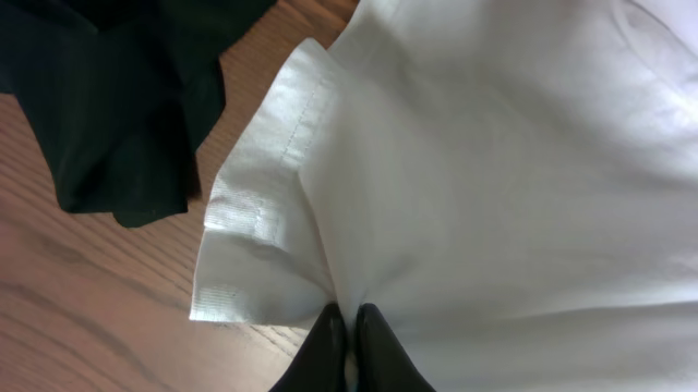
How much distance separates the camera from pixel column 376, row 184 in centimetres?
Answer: ~18.1 cm
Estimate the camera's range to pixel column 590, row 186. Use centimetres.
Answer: ~18.5 cm
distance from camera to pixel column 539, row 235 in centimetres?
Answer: ~18.8 cm
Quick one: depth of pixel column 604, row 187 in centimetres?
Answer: ~18.5 cm
